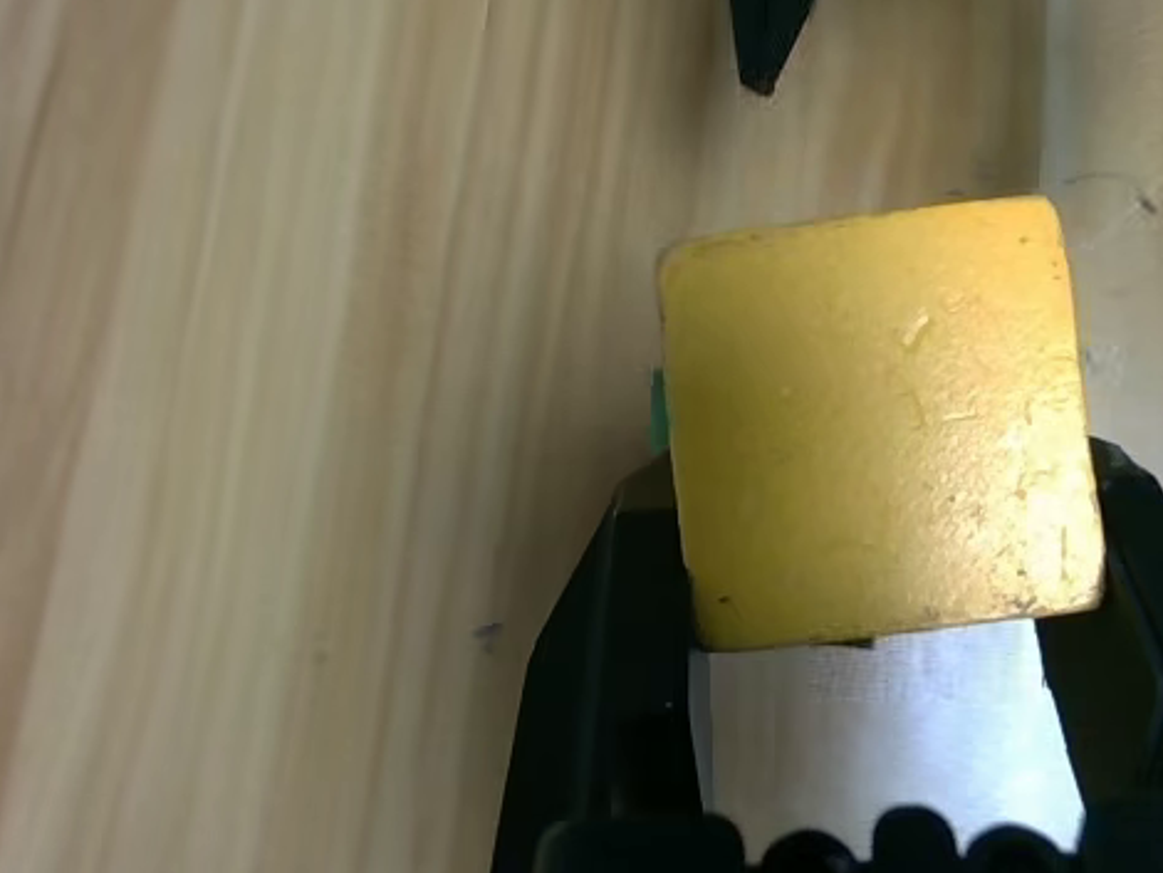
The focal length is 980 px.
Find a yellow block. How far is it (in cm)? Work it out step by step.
Pixel: (874, 377)
Opposite edges: (851, 220), (903, 630)
Apparent size = √((903 − 851)² + (630 − 220)²) = 413 px
Physical size ≈ 4.1 cm
Distance = focal length × physical size ÷ apparent size = 980 × 4.1 ÷ 413 = 9.7 cm
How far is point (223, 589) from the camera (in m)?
0.216
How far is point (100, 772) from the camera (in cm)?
21.0
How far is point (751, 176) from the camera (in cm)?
23.1
